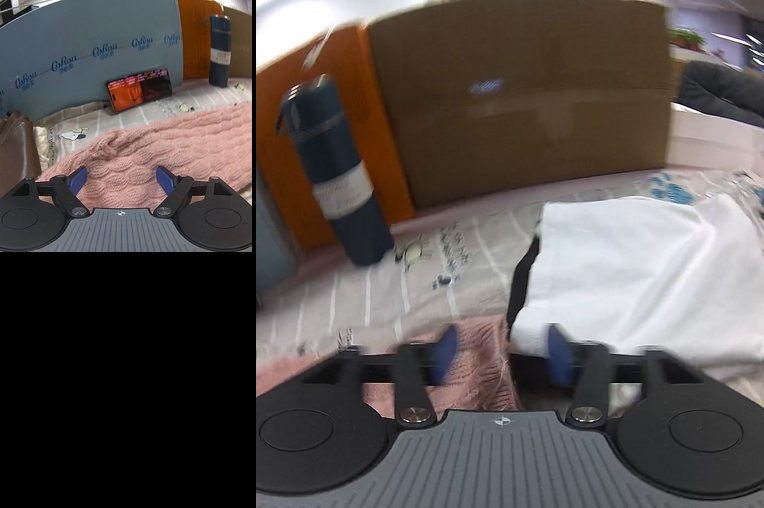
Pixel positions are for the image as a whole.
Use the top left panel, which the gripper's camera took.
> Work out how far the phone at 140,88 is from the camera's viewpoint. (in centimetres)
approx. 32.2 centimetres
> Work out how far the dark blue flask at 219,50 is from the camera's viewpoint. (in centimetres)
approx. 29.9 centimetres
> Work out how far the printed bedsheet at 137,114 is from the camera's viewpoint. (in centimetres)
approx. 29.6 centimetres
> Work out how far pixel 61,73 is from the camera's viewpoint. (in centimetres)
approx. 25.6 centimetres
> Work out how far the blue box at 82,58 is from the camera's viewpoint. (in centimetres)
approx. 25.7 centimetres
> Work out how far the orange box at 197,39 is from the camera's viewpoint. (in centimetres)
approx. 34.6 centimetres
